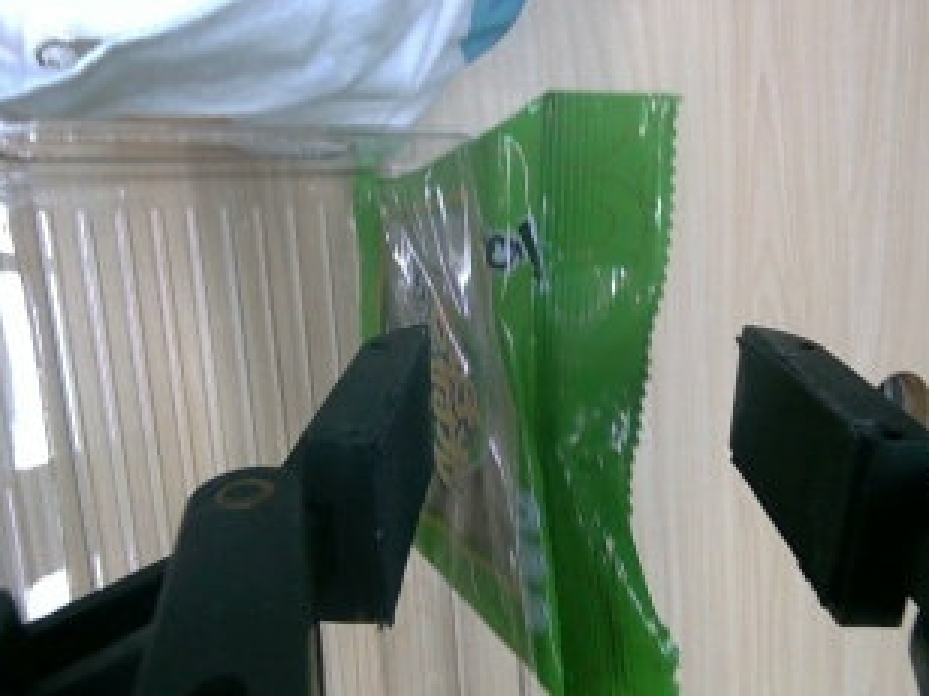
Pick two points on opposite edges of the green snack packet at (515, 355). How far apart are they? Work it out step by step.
Real span ≈ 10.2 cm
Edge pixels: (515, 116), (515, 652)
Span in pixels = 652 - 116 = 536 px
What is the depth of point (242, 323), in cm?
22.3
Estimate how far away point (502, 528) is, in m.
0.13
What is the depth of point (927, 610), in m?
0.07
